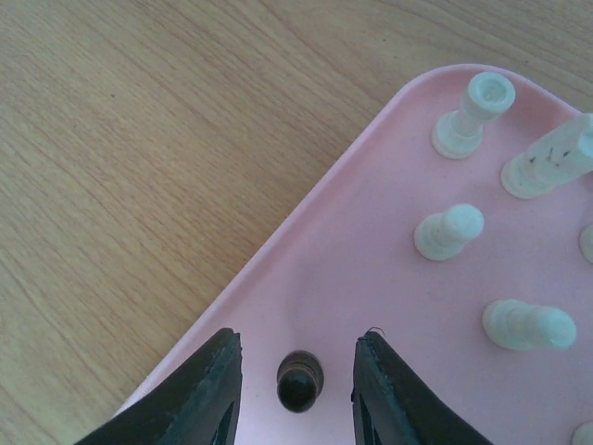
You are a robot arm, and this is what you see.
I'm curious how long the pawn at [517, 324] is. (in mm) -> 27 millimetres
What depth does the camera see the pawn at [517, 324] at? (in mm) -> 105 millimetres
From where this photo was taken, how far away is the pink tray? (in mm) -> 127 millimetres
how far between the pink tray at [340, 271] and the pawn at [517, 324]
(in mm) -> 55 millimetres
